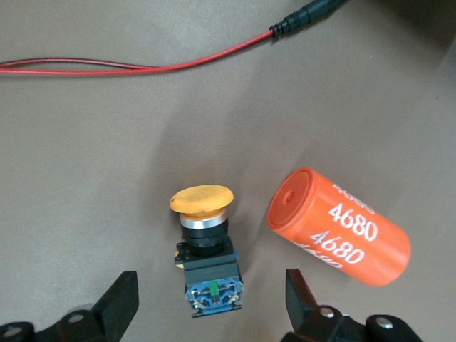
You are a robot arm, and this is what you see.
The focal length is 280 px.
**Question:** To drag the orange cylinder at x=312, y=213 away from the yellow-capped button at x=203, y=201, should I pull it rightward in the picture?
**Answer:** Yes.

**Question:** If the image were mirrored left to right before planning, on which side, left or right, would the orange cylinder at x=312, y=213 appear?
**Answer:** Left.

